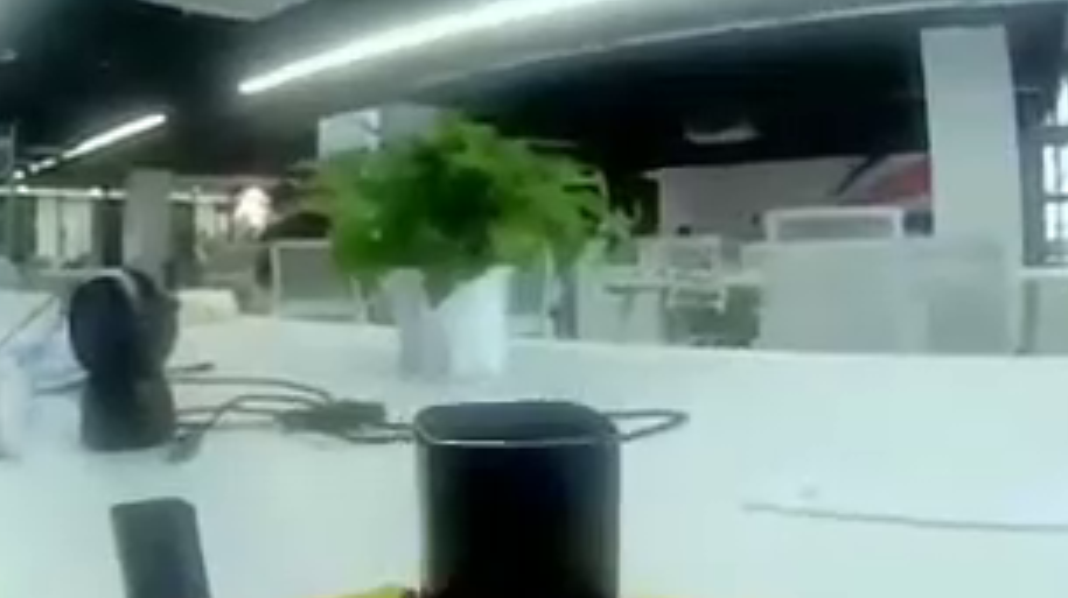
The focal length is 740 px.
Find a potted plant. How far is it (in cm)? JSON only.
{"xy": [435, 215], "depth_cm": 82.5}
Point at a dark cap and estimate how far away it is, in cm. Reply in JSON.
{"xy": [155, 536], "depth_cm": 16.5}
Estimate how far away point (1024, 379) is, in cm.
71.4
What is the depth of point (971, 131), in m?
4.502
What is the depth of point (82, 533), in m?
0.324
